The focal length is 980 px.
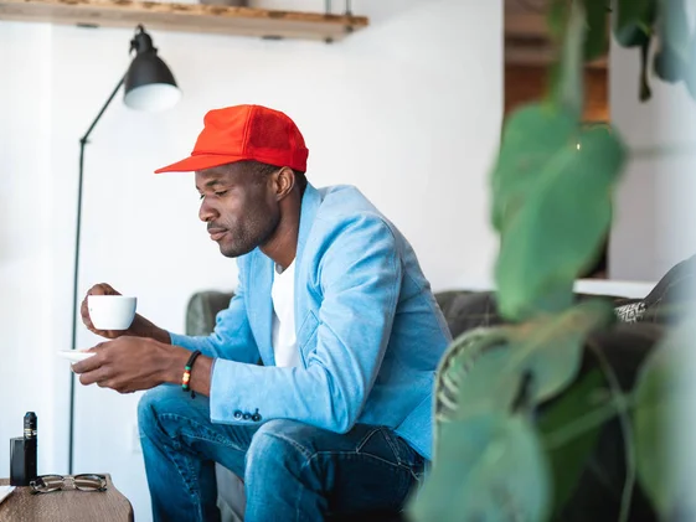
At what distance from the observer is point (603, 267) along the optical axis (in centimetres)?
799

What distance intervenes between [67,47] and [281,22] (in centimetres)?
69

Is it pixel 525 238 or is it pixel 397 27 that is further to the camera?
pixel 397 27

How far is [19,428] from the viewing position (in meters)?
3.22

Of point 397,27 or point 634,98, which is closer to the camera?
point 397,27

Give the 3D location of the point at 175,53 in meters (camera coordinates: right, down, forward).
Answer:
(-0.57, -0.69, 3.26)

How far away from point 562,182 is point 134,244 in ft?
9.22

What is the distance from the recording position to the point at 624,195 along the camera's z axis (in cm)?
510

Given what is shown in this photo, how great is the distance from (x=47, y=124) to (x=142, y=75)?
1.70 feet

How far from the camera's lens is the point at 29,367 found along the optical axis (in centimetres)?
322

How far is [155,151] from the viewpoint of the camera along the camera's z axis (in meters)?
3.24

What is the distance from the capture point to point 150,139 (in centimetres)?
324

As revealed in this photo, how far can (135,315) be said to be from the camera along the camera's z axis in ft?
7.28

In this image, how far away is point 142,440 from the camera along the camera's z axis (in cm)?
224

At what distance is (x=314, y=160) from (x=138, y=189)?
61 centimetres

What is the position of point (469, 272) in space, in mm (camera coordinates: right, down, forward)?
(446, 41, 3600)

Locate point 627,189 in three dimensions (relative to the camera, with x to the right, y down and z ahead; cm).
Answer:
(146, -38, 512)

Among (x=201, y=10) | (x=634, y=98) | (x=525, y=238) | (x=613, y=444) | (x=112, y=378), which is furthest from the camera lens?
(x=634, y=98)

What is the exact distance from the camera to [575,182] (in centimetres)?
55

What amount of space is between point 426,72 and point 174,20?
933 millimetres

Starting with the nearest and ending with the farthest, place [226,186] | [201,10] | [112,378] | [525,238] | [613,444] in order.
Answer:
[525,238] → [613,444] → [112,378] → [226,186] → [201,10]

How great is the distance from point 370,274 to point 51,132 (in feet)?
5.59

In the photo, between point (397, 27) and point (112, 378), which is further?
point (397, 27)
